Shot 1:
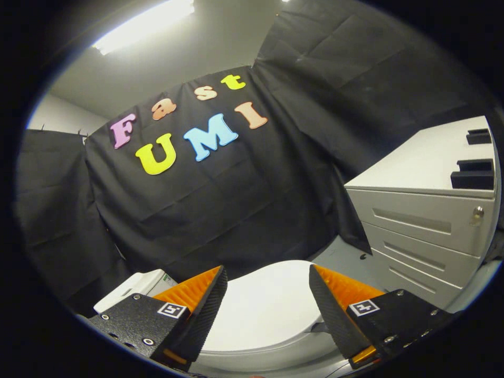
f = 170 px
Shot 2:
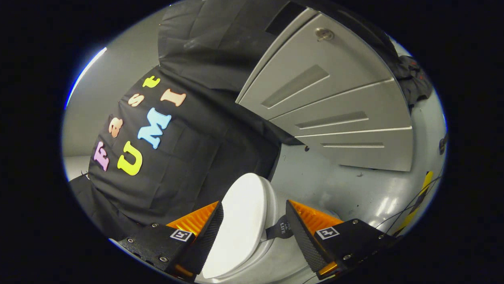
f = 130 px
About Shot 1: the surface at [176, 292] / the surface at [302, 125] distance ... 121.3 cm
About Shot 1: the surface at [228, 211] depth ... 108.0 cm
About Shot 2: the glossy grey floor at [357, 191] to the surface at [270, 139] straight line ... 90.4 cm
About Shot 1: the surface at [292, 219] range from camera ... 110.9 cm
